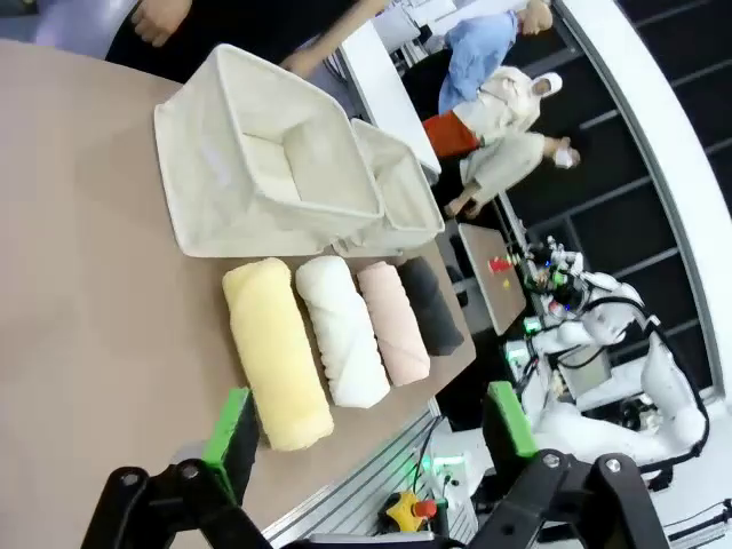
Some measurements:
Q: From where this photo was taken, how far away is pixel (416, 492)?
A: It's about 90.1 cm away.
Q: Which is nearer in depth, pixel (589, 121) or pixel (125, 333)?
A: Pixel (125, 333) is nearer.
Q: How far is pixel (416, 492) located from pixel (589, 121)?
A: The distance is about 410.2 cm.
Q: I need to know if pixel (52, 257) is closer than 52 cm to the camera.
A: Yep.
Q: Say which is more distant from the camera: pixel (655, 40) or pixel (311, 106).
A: I think pixel (655, 40).
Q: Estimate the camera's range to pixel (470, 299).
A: Close to 213.6 cm.
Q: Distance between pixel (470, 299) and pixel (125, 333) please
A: Roughly 195.6 cm in a straight line.
